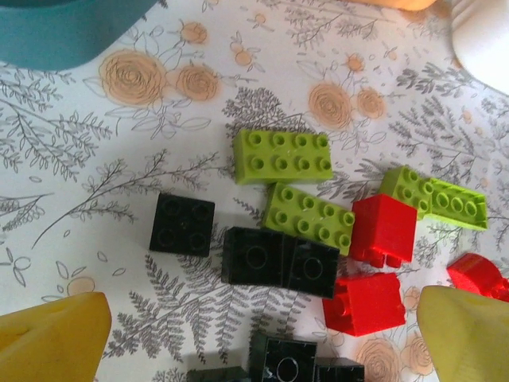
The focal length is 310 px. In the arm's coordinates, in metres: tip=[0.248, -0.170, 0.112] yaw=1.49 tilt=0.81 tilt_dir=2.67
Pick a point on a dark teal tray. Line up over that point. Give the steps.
Dark teal tray: pixel (46, 35)
Spot straight below the gripper: (201, 294)
Offset right in the image ≈ -0.086 m
Offset up in the image ≈ 0.117 m
Image right, in the arm's axes = (cos(yaw), sin(yaw)) = (cos(1.49), sin(1.49)) = (0.081, 0.997)
Image up, in the arm's axes = (-sin(yaw), cos(yaw)) = (-0.997, 0.081)
Move = offset right × image right + offset up × image up = -0.086 × (0.081, 0.997) + 0.117 × (-0.997, 0.081) = (-0.124, -0.076) m
New position = tip + move = (0.248, -0.170) + (-0.124, -0.076) = (0.124, -0.246) m
Distance to move = √((-0.124)² + (-0.076)²) = 0.145 m
Lined up before moving (within 0.02 m)? 0.145 ≥ 0.02, so no
